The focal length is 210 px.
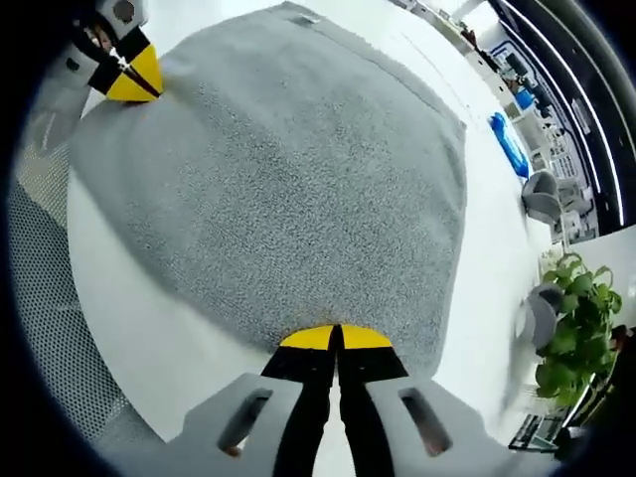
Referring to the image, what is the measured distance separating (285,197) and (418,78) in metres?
0.294

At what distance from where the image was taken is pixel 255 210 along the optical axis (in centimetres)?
12.1

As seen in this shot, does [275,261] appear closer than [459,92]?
Yes

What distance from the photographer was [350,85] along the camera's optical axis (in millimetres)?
175

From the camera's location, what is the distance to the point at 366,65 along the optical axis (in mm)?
193

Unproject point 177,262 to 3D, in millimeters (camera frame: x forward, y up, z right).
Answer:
(99, -18, -89)

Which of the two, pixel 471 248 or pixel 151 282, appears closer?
pixel 151 282

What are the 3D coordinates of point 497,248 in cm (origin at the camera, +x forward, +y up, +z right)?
(22.5, -2.3, 23.6)

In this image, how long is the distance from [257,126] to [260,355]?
5.95 inches

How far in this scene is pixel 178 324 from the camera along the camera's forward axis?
0.285 ft

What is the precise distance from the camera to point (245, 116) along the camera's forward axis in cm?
13.0

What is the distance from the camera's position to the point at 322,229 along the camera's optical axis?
5.14 inches

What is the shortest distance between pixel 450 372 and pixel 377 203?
0.622ft

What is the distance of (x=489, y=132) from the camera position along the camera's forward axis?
1.068 feet

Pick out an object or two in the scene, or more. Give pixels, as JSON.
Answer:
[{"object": "potted green plant", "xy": [568, 328]}]

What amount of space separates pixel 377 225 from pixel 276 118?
0.357ft

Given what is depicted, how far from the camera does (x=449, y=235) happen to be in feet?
0.564

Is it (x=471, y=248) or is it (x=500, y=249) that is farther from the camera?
(x=500, y=249)
